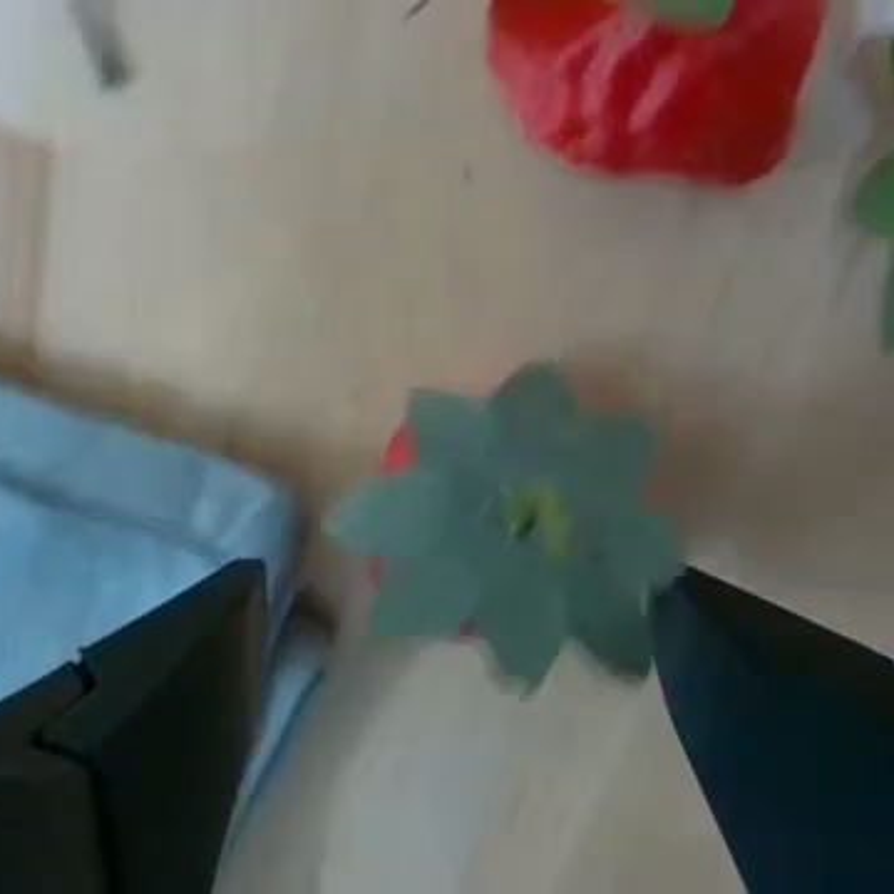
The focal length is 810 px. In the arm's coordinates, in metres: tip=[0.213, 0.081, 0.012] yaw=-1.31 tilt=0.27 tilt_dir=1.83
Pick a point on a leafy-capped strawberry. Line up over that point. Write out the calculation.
Leafy-capped strawberry: at (517, 520)
Going straight down, the gripper lands at: (461, 594)
Gap right in the picture ~ 0.008 m
Gap up in the picture ~ 0.015 m
Picture right, in the arm's axes = (cos(yaw), sin(yaw)) = (cos(-1.31), sin(-1.31)) = (0.258, -0.966)
Picture up, in the arm's axes = (-sin(yaw), cos(yaw)) = (0.966, 0.258)
Move = gap right * picture right + gap up * picture up = 0.008 * (0.258, -0.966) + 0.015 * (0.966, 0.258) = (0.017, -0.004) m
New position = tip + move = (0.213, 0.081) + (0.017, -0.004) = (0.230, 0.077) m
Length of the move = sqrt(0.017**2 + (-0.004)**2) = 0.017 m
Lined up already (within 0.02 m)? 0.017 < 0.02, so yes
